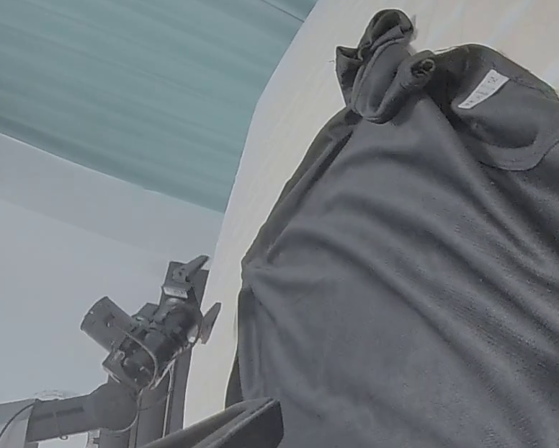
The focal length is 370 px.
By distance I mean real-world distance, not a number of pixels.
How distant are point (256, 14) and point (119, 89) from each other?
0.95m

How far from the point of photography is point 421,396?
177 mm

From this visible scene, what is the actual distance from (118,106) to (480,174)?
8.010 ft

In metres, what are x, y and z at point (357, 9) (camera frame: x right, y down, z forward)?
(0.112, -0.377, 0.602)

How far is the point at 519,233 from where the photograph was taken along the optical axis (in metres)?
0.14

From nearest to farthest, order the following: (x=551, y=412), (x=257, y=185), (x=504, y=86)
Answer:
(x=551, y=412) → (x=504, y=86) → (x=257, y=185)

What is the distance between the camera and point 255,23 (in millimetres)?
1737

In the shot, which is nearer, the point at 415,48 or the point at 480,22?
the point at 480,22

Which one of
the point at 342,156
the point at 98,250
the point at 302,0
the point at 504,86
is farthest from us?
the point at 98,250

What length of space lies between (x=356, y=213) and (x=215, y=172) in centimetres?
241.4

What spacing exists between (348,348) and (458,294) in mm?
115

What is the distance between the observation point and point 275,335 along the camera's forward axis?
426 millimetres

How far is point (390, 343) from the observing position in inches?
8.54

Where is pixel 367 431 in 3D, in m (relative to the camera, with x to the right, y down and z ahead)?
(0.046, 0.130, 0.215)

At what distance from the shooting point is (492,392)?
0.434 feet

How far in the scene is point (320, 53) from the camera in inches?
29.04

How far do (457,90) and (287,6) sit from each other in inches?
65.92

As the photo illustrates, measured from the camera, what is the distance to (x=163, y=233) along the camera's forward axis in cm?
272.9

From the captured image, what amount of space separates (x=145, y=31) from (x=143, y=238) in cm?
131.6

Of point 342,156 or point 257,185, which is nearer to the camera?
point 342,156

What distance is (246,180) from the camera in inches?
40.93

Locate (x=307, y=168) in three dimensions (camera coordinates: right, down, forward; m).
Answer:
(0.033, -0.070, 0.483)

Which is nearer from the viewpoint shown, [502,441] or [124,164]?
[502,441]
